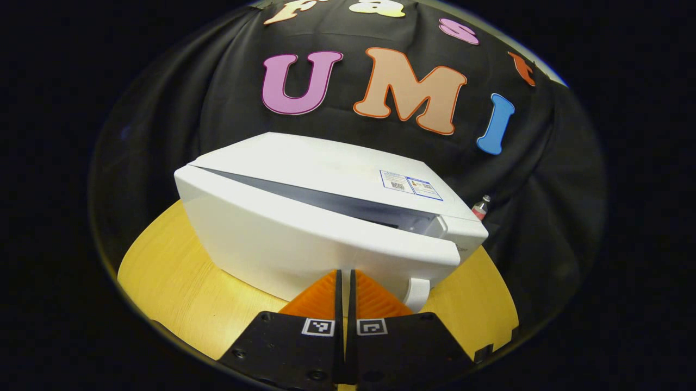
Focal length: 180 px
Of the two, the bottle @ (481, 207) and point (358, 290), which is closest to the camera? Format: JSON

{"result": "point (358, 290)"}

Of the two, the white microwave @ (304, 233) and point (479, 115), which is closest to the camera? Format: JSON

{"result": "white microwave @ (304, 233)"}

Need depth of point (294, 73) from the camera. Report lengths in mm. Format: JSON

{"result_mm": 436}

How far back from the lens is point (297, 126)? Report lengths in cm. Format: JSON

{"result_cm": 54.9}

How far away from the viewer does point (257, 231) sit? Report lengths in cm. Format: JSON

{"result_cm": 13.0}

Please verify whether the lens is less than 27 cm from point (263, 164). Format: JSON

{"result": true}

